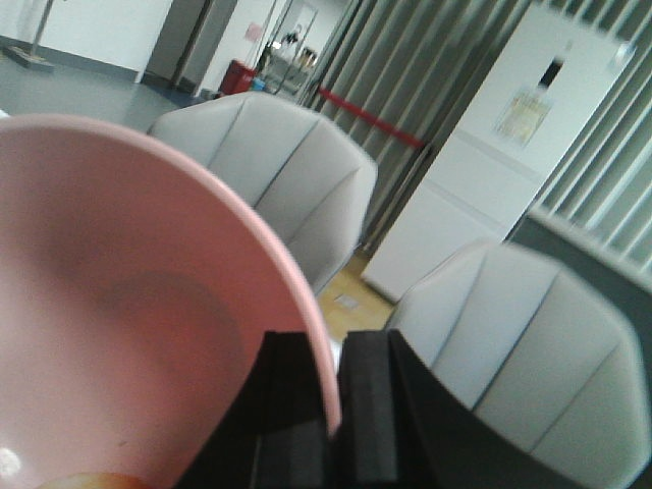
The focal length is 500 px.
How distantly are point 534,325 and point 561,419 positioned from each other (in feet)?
0.556

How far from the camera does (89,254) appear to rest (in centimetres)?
14.8

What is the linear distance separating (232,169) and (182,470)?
3.153 ft

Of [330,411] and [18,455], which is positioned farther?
[18,455]

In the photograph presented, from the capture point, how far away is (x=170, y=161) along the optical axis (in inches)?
4.69

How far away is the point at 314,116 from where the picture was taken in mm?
1113

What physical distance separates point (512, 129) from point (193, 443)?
2895 mm

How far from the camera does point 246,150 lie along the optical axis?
3.525ft

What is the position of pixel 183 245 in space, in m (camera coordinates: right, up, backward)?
(-0.039, -0.003, -0.142)

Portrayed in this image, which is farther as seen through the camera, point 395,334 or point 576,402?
point 576,402

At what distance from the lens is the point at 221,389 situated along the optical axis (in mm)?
151

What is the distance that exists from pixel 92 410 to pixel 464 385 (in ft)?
3.024

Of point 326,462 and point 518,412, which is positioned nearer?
point 326,462

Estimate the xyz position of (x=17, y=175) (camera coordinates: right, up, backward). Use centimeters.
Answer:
(-7.7, 1.4, -12.8)

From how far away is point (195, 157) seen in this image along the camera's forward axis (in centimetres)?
105.5

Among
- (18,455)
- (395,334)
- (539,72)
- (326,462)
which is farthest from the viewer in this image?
(539,72)

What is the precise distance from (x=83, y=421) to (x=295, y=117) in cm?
99.7

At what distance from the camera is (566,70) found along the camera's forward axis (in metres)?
2.649

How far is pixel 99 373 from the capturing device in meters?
0.152

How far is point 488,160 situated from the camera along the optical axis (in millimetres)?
2829

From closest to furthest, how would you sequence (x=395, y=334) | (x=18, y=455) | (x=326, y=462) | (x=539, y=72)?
1. (x=326, y=462)
2. (x=395, y=334)
3. (x=18, y=455)
4. (x=539, y=72)

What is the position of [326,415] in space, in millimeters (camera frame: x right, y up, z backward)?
(1, -31, -84)

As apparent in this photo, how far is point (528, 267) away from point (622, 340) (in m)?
0.202
